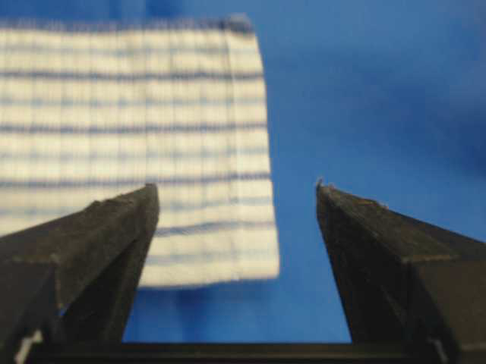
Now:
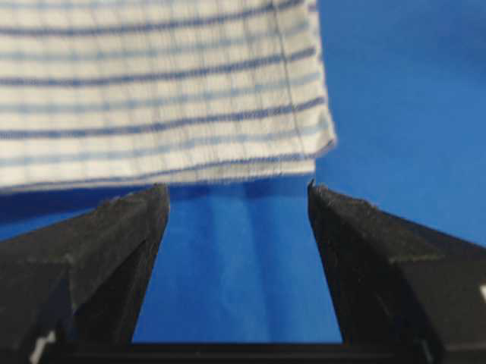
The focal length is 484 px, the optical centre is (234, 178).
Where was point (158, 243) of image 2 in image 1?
on the gripper
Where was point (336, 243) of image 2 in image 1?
on the gripper
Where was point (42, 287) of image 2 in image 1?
on the gripper
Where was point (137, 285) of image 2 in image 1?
on the gripper
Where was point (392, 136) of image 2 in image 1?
hidden
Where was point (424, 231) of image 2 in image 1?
on the gripper
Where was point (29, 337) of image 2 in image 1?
on the gripper
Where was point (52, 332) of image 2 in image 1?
on the gripper
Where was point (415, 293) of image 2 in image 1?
on the gripper
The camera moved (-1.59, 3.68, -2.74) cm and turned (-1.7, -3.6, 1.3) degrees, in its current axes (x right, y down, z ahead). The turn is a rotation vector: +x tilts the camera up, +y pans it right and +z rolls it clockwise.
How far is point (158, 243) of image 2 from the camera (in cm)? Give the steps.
Same point in image 1: it moves with the camera, so can't triangulate
Depth ≈ 15.3 cm
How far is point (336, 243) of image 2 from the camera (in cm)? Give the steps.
Same point in image 1: it moves with the camera, so can't triangulate
Depth ≈ 13.2 cm
